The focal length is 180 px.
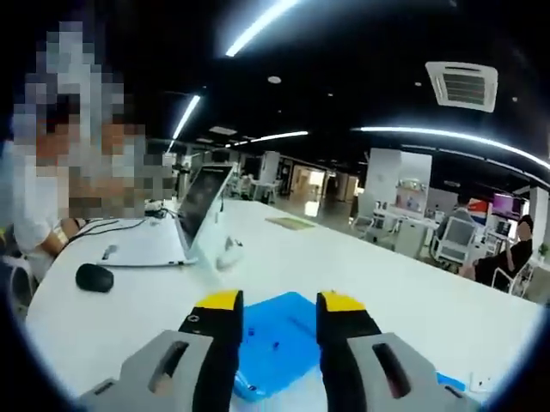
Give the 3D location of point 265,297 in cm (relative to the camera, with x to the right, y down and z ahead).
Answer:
(-2.7, 18.0, 33.0)

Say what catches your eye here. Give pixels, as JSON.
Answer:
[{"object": "bin", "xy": [280, 343]}]

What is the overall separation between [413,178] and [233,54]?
149.48 inches

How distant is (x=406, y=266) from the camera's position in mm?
542

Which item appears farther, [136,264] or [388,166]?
[388,166]

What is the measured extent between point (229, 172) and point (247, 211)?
0.740m

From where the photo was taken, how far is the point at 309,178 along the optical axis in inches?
181.20

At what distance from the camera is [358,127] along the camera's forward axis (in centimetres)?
345.7

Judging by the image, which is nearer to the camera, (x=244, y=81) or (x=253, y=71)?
(x=253, y=71)

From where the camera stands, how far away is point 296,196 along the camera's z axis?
4722 mm

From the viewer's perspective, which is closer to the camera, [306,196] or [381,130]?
[381,130]

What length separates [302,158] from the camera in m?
4.598

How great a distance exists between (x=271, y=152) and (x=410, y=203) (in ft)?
11.579

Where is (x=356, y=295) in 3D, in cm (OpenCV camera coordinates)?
(17.9, 20.6, 36.1)

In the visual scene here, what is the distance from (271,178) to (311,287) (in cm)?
440.0

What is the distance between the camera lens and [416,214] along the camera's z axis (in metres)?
2.783

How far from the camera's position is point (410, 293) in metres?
0.354

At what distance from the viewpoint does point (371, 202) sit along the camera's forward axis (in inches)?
121.61
